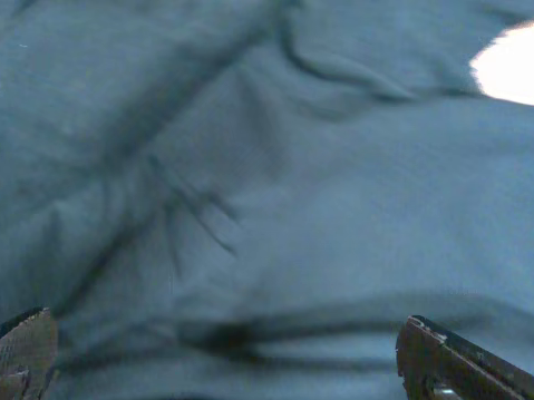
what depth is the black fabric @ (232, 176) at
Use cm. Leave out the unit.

19.6

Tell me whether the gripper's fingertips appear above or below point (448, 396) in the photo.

above

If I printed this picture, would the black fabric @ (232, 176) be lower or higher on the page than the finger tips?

higher

